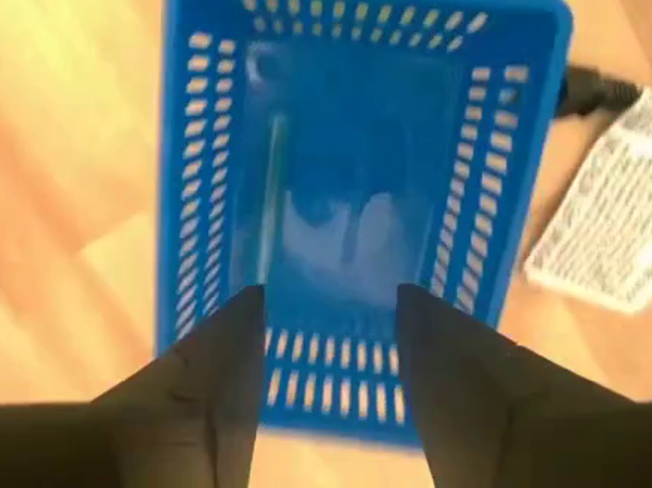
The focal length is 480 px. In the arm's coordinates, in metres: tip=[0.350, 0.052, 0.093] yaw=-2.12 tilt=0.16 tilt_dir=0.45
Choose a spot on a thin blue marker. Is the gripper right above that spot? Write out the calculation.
Thin blue marker: at (270, 198)
Spot straight below the gripper: (344, 202)
Error right in the picture ≈ -0.032 m
Error up in the picture ≈ 0.002 m
Picture right, in the arm's axes = (cos(yaw), sin(yaw)) = (cos(-2.12), sin(-2.12)) = (-0.522, -0.853)
Picture up, in the arm's axes = (-sin(yaw), cos(yaw)) = (0.853, -0.522)
Move = error right × picture right + error up × picture up = -0.032 × (-0.522, -0.853) + 0.002 × (0.853, -0.522) = (0.018, 0.026) m
Goal = tip + move = (0.350, 0.052) + (0.018, 0.026) = (0.368, 0.078) m
Distance to move = √(0.018² + 0.026²) = 0.032 m
Lined up (within 0.02 m)? 0.032 ≥ 0.02, so no
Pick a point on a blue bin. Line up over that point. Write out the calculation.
Blue bin: at (359, 192)
Spot straight below the gripper: (344, 202)
Error right in the picture ≈ 0.006 m
Error up in the picture ≈ 0.005 m
Picture right, in the arm's axes = (cos(yaw), sin(yaw)) = (cos(-2.12), sin(-2.12)) = (-0.522, -0.853)
Picture up, in the arm's axes = (-sin(yaw), cos(yaw)) = (0.853, -0.522)
Move = error right × picture right + error up × picture up = 0.006 × (-0.522, -0.853) + 0.005 × (0.853, -0.522) = (0.001, -0.008) m
Goal = tip + move = (0.350, 0.052) + (0.001, -0.008) = (0.351, 0.044) m
Distance to move = √(0.001² + (-0.008)²) = 0.008 m
Lined up already (within 0.02 m)? 0.008 < 0.02, so yes
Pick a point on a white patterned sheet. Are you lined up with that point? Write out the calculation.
White patterned sheet: at (642, 198)
Spot straight below the gripper: (344, 202)
Error right in the picture ≈ 0.119 m
Error up in the picture ≈ 0.006 m
Picture right, in the arm's axes = (cos(yaw), sin(yaw)) = (cos(-2.12), sin(-2.12)) = (-0.522, -0.853)
Picture up, in the arm's axes = (-sin(yaw), cos(yaw)) = (0.853, -0.522)
Move = error right × picture right + error up × picture up = 0.119 × (-0.522, -0.853) + 0.006 × (0.853, -0.522) = (-0.057, -0.105) m
Goal = tip + move = (0.350, 0.052) + (-0.057, -0.105) = (0.293, -0.053) m
Distance to move = √((-0.057)² + (-0.105)²) = 0.119 m
Lined up (within 0.02 m)? 0.119 ≥ 0.02, so no
